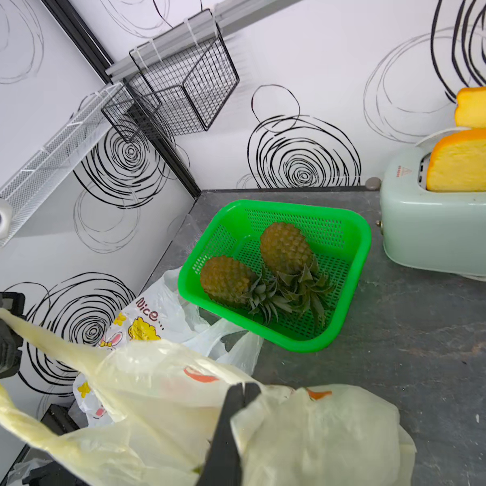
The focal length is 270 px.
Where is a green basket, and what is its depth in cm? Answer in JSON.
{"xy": [335, 230], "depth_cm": 54.2}
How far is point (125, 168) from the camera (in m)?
0.819
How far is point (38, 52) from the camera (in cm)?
62.4
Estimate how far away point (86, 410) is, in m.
0.555
